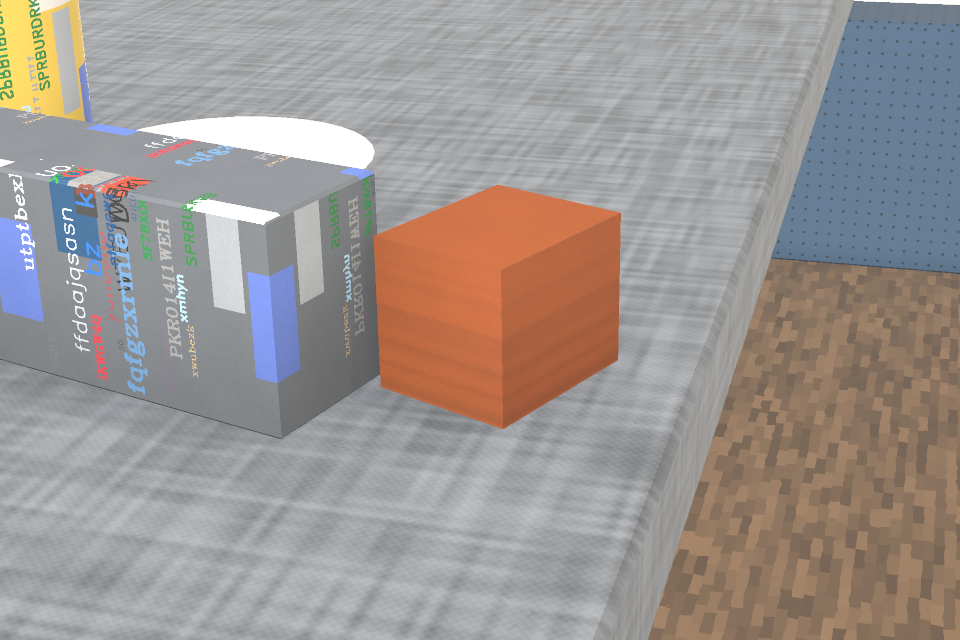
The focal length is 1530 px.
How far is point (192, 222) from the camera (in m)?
0.31
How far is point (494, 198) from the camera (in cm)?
34.5
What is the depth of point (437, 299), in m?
0.32
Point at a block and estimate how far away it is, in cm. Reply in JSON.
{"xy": [498, 302], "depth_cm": 30.8}
